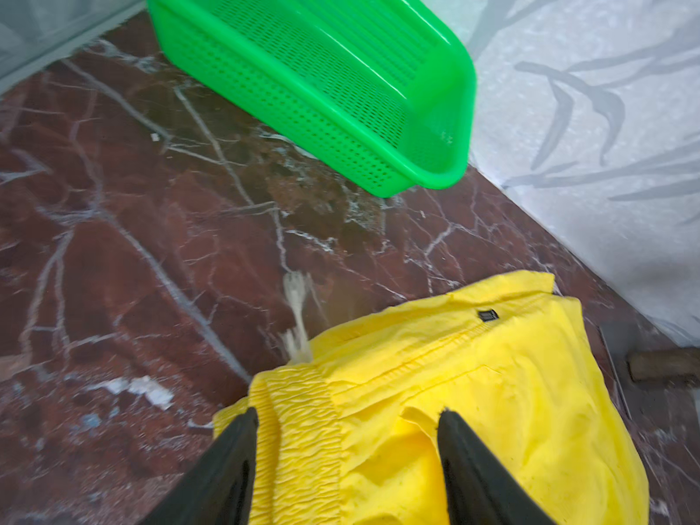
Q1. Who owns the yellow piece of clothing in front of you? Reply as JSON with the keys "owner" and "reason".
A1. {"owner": null, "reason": "I can't tell who owns it from the photo."}

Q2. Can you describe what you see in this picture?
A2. A crumpled yellow garment lies on a dark reddish-brown, marble-patterned surface near a green plastic basket, with two dark gripper fingers at the bottom edge.

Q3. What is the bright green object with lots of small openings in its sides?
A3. It is a plastic basket.

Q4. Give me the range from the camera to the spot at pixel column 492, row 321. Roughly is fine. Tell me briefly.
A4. Approximately 14 inches.

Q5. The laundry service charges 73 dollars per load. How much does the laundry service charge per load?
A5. It charges 73 dollars per load.

